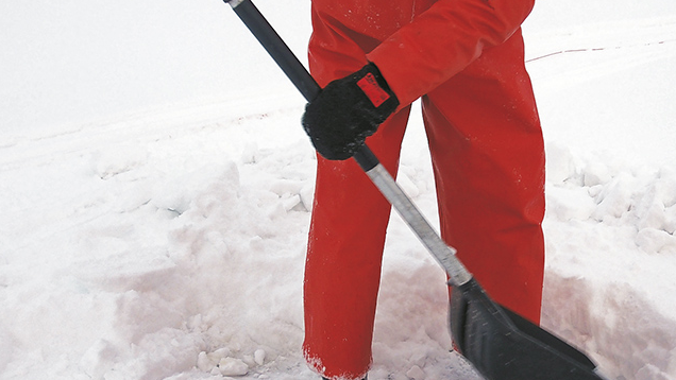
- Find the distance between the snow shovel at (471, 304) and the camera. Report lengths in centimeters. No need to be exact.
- about 179 centimeters
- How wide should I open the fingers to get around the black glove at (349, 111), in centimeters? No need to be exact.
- about 11 centimeters
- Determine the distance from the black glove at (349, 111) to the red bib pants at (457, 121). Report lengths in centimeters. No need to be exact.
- about 34 centimeters
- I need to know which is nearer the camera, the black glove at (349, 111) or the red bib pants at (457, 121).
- the black glove
